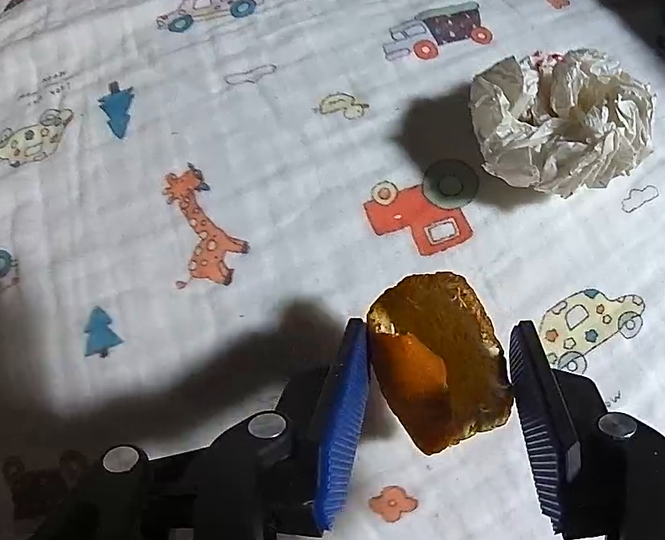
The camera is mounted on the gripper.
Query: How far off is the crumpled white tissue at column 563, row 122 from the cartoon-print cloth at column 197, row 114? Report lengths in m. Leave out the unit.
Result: 0.145
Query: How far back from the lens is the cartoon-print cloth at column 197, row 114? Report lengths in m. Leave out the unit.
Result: 0.198
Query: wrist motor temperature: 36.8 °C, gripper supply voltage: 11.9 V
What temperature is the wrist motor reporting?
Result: The wrist motor is reporting 36.8 °C.
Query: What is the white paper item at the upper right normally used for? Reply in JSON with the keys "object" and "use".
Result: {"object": "tissue", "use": "wiping or cleaning up"}
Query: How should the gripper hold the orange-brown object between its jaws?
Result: Gently, with light, even pressure.
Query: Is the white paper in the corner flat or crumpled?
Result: It is crumpled into a loose ball.
